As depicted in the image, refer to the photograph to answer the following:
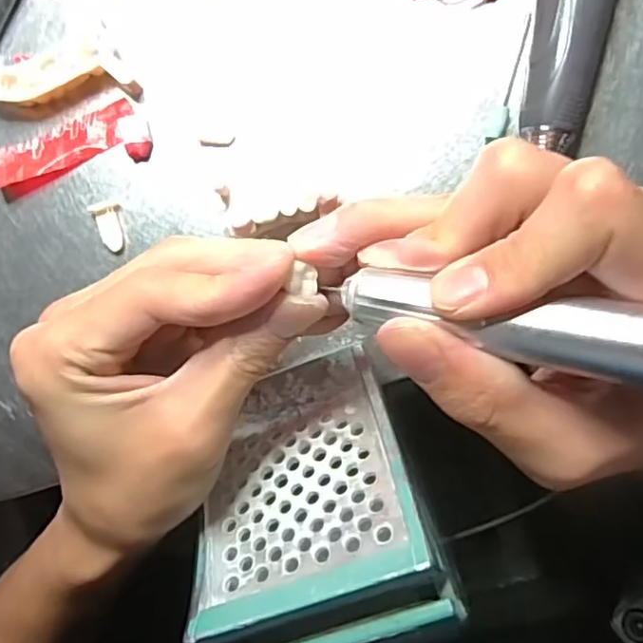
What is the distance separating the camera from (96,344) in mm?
174

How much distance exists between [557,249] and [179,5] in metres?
0.18

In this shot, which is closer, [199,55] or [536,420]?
[536,420]

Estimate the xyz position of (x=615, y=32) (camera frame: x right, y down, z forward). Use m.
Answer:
(0.107, -0.106, 0.227)

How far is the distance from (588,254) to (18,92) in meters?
0.22

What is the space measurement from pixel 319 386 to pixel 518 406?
0.303ft

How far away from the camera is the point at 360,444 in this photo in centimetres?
22.1

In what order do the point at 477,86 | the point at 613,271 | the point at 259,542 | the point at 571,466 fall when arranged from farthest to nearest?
1. the point at 477,86
2. the point at 259,542
3. the point at 571,466
4. the point at 613,271

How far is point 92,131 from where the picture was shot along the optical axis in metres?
0.24

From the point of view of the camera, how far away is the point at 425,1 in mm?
233

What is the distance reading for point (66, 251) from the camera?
9.85 inches

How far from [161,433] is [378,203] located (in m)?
0.09

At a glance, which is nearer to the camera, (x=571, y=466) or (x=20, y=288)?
(x=571, y=466)

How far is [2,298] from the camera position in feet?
0.84

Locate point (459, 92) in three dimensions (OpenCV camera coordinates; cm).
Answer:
(5.1, -8.7, 23.4)

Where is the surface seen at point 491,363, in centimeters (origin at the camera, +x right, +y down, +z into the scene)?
(4.1, 0.9, 15.6)

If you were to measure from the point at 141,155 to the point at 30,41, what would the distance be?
74 mm

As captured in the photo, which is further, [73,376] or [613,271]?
[73,376]

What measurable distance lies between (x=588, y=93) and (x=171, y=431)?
18.5cm

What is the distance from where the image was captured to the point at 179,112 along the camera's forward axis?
24.2 centimetres

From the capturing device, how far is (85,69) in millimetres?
233

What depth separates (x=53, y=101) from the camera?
0.25 meters

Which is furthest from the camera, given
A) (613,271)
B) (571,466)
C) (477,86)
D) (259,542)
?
(477,86)
